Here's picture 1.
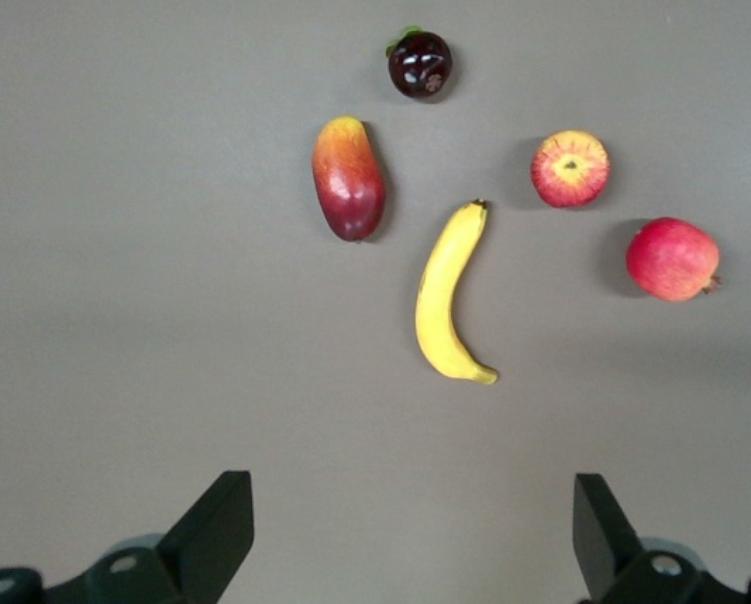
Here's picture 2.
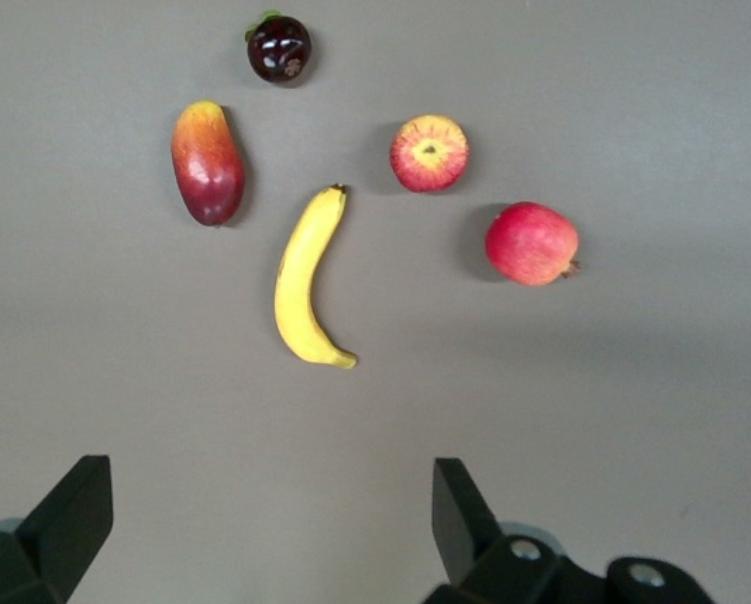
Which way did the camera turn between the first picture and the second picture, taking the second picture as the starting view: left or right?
Left
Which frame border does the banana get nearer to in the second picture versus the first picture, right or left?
Left
